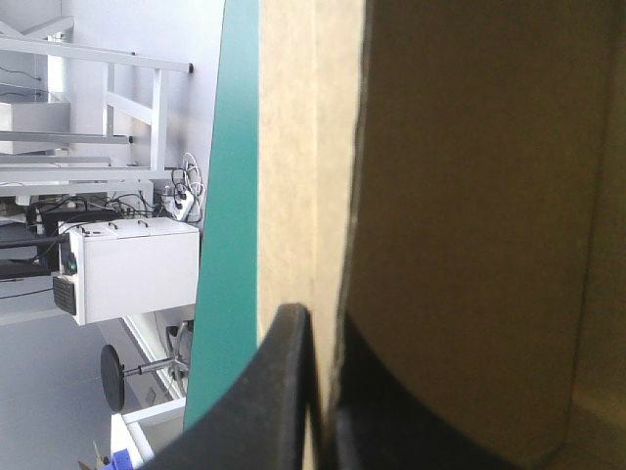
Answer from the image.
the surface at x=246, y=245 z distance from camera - 20.6 in.
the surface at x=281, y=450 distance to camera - 2.4 in.
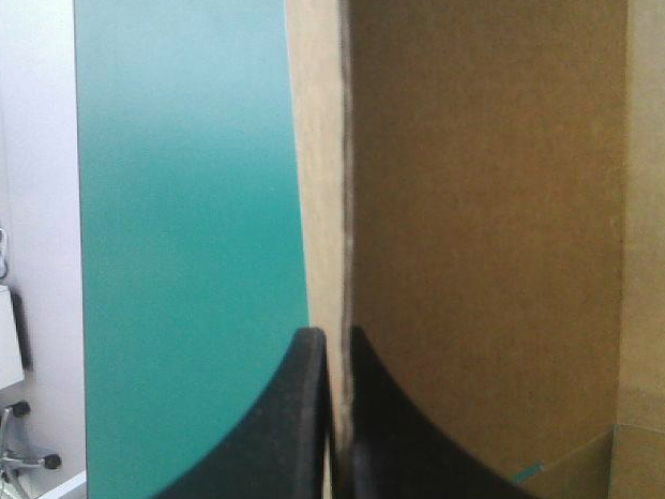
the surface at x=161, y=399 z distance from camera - 20.8 in.
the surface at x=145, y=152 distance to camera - 18.8 in.
